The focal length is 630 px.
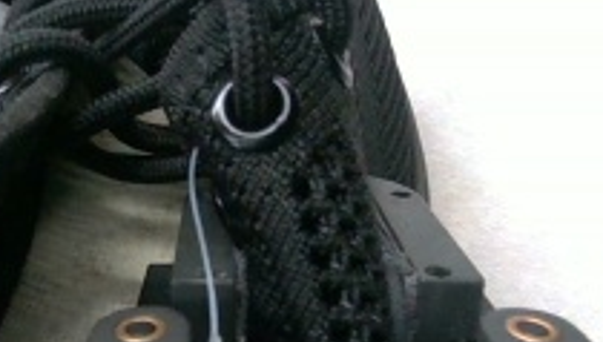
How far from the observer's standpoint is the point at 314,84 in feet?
0.28

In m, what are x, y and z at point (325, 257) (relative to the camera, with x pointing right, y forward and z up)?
(0.003, 0.079, -0.011)

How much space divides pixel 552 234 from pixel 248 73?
1.043ft

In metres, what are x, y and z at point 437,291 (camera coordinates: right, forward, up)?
(0.017, 0.080, -0.015)

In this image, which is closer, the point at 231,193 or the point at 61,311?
the point at 231,193

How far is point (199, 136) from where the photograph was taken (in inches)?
3.23

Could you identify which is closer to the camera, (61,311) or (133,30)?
(133,30)

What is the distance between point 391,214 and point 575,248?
28.6 cm

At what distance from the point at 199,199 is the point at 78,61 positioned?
0.04 meters

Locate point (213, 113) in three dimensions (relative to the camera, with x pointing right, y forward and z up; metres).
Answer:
(-0.012, 0.081, 0.007)

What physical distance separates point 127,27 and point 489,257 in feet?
1.02

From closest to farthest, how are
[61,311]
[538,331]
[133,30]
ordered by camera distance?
[538,331] → [133,30] → [61,311]

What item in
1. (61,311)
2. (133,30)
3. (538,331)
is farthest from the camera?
(61,311)

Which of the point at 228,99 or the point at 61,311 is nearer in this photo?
the point at 228,99

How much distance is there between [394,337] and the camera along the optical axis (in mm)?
79

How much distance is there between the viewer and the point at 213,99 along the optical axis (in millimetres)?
82

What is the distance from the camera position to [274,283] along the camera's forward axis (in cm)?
7.8

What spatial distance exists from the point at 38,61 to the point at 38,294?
48 mm

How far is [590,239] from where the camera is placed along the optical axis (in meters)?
0.35

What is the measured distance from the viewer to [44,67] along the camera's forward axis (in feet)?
0.33

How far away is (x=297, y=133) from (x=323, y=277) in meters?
0.02

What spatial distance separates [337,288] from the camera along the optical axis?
7.8 centimetres

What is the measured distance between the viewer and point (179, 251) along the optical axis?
0.263 ft
